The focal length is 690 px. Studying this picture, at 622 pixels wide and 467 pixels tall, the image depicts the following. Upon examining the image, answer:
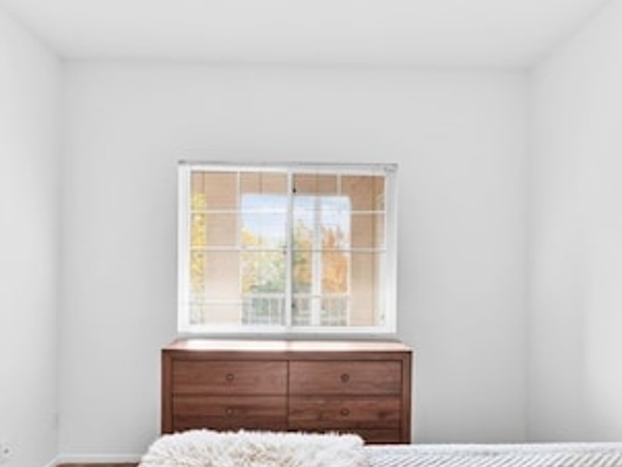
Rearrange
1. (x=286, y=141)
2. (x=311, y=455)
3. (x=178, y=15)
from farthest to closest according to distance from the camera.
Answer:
(x=286, y=141)
(x=178, y=15)
(x=311, y=455)

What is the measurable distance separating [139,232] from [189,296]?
0.51m

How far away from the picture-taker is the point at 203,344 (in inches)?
162

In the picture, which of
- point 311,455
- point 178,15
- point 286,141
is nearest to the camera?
point 311,455

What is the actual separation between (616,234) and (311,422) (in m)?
1.85

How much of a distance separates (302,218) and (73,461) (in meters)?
2.09

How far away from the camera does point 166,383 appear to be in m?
3.75

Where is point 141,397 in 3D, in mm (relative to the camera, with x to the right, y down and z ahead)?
(-1063, 1035, 4321)

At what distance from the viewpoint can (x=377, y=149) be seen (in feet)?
14.5

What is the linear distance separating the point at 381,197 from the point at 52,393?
94.0 inches

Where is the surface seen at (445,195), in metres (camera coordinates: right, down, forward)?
(0.86, -0.24, 4.44)

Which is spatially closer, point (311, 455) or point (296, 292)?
point (311, 455)

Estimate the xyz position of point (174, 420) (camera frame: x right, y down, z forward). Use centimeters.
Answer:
(-74, 102, 375)

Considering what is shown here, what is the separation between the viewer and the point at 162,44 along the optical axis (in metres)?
4.04

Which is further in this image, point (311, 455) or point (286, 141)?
point (286, 141)

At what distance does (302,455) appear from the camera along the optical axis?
211 cm

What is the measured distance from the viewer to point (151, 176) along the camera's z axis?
439 centimetres

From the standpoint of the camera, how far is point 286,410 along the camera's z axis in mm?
3769

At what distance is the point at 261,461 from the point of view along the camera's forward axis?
2.06 metres

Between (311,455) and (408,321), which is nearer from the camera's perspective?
(311,455)

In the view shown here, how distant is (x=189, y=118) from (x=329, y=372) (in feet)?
6.03

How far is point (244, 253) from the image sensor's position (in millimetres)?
4457

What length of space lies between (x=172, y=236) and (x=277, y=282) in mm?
728
